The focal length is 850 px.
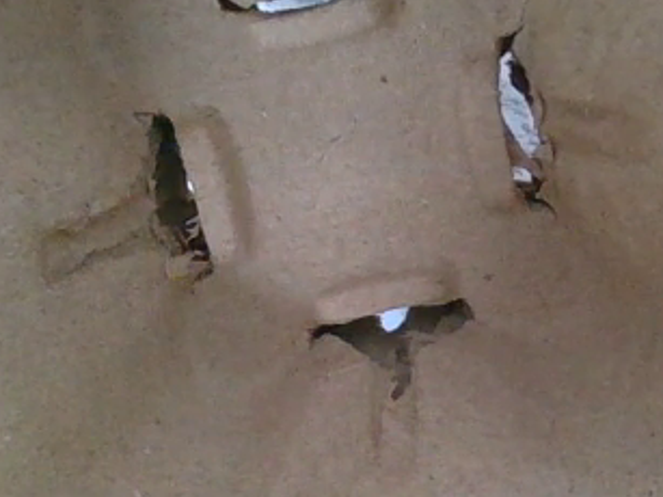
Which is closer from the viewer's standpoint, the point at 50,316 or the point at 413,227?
the point at 50,316

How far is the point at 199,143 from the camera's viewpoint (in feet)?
0.398

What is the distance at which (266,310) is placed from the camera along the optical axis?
124mm

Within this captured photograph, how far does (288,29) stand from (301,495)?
0.062m

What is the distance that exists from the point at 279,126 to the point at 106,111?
0.074ft

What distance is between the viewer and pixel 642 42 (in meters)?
0.081

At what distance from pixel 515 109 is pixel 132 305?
0.057m

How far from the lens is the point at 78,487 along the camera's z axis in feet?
0.326

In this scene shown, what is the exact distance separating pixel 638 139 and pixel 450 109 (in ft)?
0.118

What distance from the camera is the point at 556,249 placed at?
0.114 m

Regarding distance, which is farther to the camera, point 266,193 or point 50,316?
point 266,193

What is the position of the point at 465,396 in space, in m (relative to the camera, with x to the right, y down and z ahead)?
(0.017, 0.019, 0.106)

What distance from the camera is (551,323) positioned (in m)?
0.110

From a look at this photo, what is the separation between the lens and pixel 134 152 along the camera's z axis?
0.117m

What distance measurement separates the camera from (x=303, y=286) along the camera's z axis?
12.3 cm

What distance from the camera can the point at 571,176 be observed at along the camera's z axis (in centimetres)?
10.5

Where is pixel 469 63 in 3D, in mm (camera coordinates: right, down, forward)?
(19, -25, 114)

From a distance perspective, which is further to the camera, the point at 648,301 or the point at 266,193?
the point at 266,193

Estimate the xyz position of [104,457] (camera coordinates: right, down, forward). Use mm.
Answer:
(-27, 25, 103)

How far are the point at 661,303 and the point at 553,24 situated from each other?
1.37 inches

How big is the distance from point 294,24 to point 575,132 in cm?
4.2
